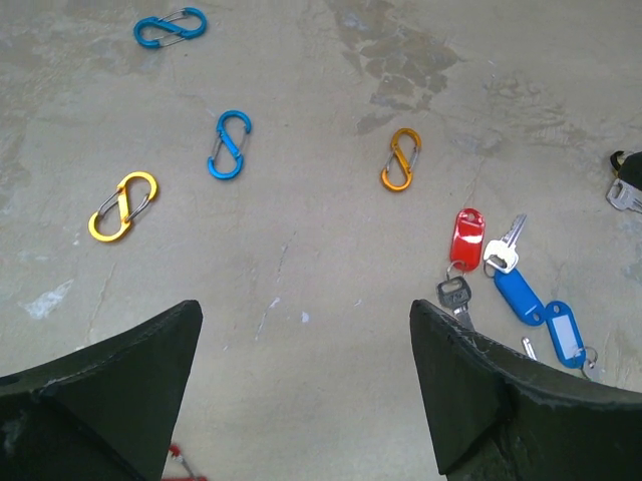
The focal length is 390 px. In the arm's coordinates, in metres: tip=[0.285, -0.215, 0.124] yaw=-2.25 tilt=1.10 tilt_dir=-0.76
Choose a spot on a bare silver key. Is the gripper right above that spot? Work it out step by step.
Bare silver key: at (500, 255)
Spot straight below the gripper: (284, 325)
Error right in the image ≈ 0.155 m
Error up in the image ≈ 0.051 m
Image right, in the arm's axes = (cos(yaw), sin(yaw)) = (cos(-2.25), sin(-2.25)) = (-0.628, -0.778)
Image up, in the arm's axes = (-sin(yaw), cos(yaw)) = (0.778, -0.628)
Move = error right × image right + error up × image up = 0.155 × (-0.628, -0.778) + 0.051 × (0.778, -0.628) = (-0.058, -0.153) m
New position = tip + move = (0.285, -0.215) + (-0.058, -0.153) = (0.227, -0.368) m
Length of the move = √((-0.058)² + (-0.153)²) = 0.164 m
Lined up (within 0.02 m)? 0.164 ≥ 0.02, so no
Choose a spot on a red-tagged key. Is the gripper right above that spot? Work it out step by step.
Red-tagged key: at (466, 246)
Spot straight below the gripper: (284, 325)
Error right in the image ≈ 0.129 m
Error up in the image ≈ 0.057 m
Image right, in the arm's axes = (cos(yaw), sin(yaw)) = (cos(-2.25), sin(-2.25)) = (-0.628, -0.778)
Image up, in the arm's axes = (-sin(yaw), cos(yaw)) = (0.778, -0.628)
Move = error right × image right + error up × image up = 0.129 × (-0.628, -0.778) + 0.057 × (0.778, -0.628) = (-0.037, -0.136) m
New position = tip + move = (0.285, -0.215) + (-0.037, -0.136) = (0.248, -0.351) m
Length of the move = √((-0.037)² + (-0.136)²) = 0.141 m
Lined up (within 0.02 m)? 0.141 ≥ 0.02, so no
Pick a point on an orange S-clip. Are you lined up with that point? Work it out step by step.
Orange S-clip: at (406, 167)
Spot straight below the gripper: (284, 325)
Error right in the image ≈ 0.085 m
Error up in the image ≈ 0.113 m
Image right, in the arm's axes = (cos(yaw), sin(yaw)) = (cos(-2.25), sin(-2.25)) = (-0.628, -0.778)
Image up, in the arm's axes = (-sin(yaw), cos(yaw)) = (0.778, -0.628)
Move = error right × image right + error up × image up = 0.085 × (-0.628, -0.778) + 0.113 × (0.778, -0.628) = (0.035, -0.137) m
New position = tip + move = (0.285, -0.215) + (0.035, -0.137) = (0.320, -0.352) m
Length of the move = √(0.035² + (-0.137)²) = 0.141 m
Lined up (within 0.02 m)? 0.141 ≥ 0.02, so no
